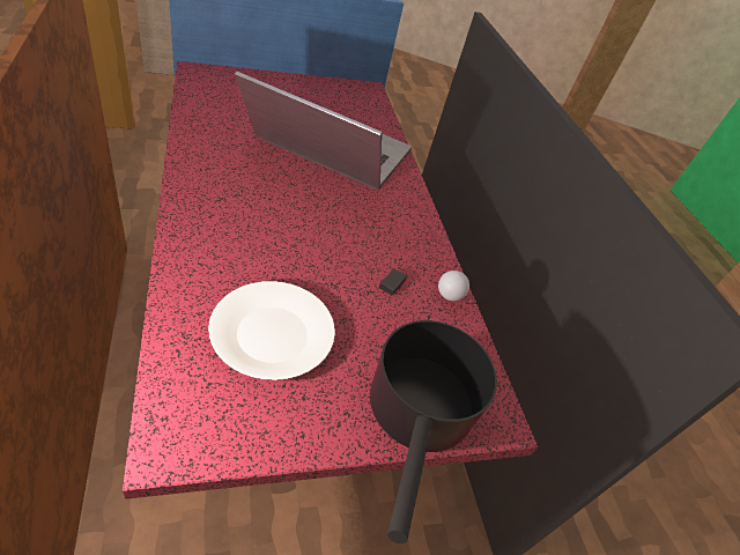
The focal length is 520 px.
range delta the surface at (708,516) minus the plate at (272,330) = 75 centimetres.
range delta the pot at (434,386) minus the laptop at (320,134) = -25 centimetres.
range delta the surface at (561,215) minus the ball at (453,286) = 17 centimetres.
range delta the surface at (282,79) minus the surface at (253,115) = 31 centimetres.
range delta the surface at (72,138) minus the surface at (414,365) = 34 centimetres.
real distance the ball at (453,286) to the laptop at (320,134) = 43 centimetres.
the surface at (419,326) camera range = 79 centimetres.
